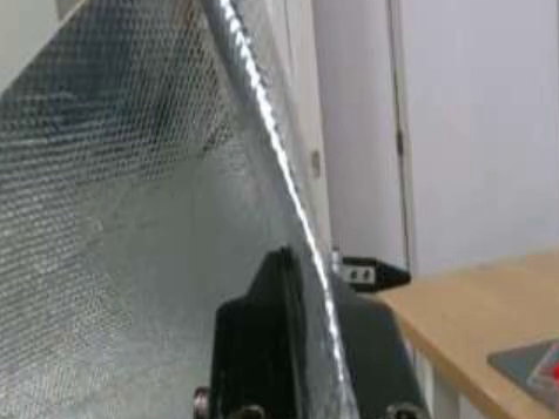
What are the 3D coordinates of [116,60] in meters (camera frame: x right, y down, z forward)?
(-0.045, -0.031, 0.157)

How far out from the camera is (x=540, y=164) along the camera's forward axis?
1327 millimetres

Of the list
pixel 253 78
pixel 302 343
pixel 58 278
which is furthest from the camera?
pixel 58 278

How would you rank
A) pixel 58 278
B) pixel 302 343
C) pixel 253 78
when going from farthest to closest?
pixel 58 278
pixel 253 78
pixel 302 343

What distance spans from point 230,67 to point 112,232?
0.176ft

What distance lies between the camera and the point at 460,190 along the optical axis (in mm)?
1300

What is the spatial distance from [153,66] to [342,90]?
1.129 m

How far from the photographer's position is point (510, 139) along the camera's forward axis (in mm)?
1306

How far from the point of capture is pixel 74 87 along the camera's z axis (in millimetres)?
155

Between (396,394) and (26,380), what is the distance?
115 mm

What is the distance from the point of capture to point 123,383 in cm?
17.4

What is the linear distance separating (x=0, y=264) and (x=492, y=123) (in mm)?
1272

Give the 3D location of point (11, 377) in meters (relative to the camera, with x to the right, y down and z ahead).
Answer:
(-0.080, 0.037, 0.162)

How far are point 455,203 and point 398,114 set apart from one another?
19.9 centimetres

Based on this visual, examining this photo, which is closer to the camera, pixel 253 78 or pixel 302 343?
pixel 302 343

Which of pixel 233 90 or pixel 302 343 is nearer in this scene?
pixel 302 343

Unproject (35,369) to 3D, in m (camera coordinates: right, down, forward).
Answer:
(-0.073, 0.036, 0.164)

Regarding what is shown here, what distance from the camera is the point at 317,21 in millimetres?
1246

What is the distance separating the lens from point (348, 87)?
1264 millimetres

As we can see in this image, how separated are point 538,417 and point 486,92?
0.878 m

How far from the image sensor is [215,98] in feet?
0.529

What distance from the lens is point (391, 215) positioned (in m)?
1.308

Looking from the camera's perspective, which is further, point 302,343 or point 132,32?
point 132,32
